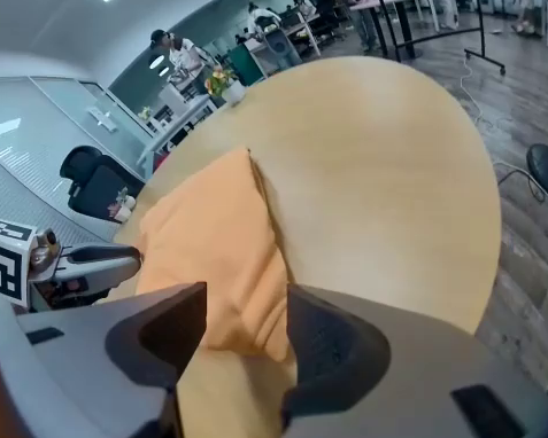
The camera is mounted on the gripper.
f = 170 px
Depth of the point at (160, 163) from the viewer in centimeters? Round it.

95 centimetres

Depth of the point at (342, 209) from the viewer in centimeters? Round it.

17 centimetres

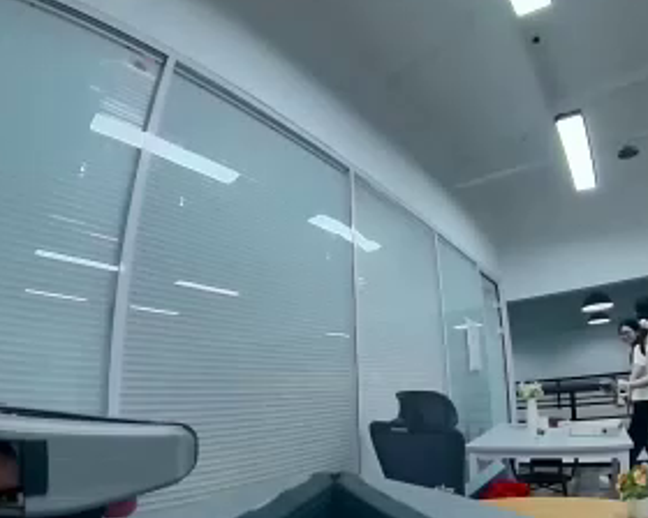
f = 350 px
Depth of the point at (167, 12) from the viewer in centimeters? Round it.

130 centimetres

Depth of the point at (491, 371) from the viewer in centimeters? Round it.

319 centimetres

